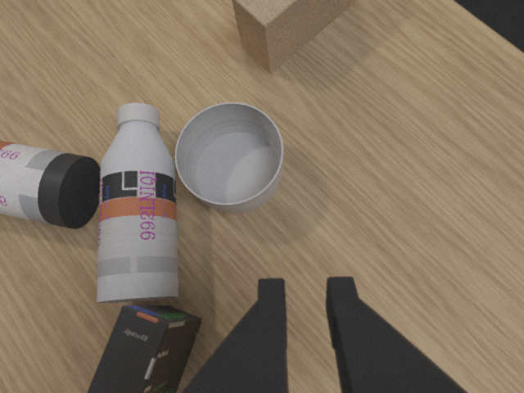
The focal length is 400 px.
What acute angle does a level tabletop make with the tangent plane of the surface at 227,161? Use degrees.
0
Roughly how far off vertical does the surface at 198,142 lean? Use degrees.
6
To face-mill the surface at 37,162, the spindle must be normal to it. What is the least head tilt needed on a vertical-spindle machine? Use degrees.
24
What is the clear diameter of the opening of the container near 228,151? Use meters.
0.071
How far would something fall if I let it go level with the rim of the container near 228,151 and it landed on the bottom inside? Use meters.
0.041
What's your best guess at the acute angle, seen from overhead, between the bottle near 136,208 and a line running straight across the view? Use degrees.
85
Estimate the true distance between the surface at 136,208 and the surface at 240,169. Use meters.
0.086
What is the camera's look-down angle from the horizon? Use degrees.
74
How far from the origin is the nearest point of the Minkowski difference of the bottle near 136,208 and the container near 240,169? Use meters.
0.006
